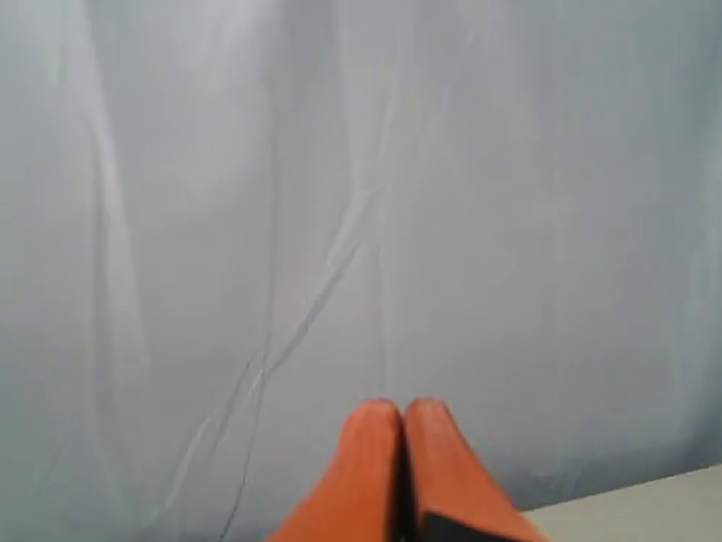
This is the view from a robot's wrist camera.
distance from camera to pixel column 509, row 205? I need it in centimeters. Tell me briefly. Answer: The z-distance from the camera to pixel column 509, row 205 is 87.1 centimeters.
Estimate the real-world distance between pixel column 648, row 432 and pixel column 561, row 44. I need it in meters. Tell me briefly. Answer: The distance from pixel column 648, row 432 to pixel column 561, row 44 is 0.559 meters.
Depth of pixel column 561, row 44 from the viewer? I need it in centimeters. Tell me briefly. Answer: Pixel column 561, row 44 lies at roughly 86.1 centimeters from the camera.
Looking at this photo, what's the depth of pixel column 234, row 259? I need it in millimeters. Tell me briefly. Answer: Along the camera's viewing axis, pixel column 234, row 259 is 754 millimeters out.
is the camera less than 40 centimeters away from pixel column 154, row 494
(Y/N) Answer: N
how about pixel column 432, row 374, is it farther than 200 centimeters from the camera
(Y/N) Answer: N
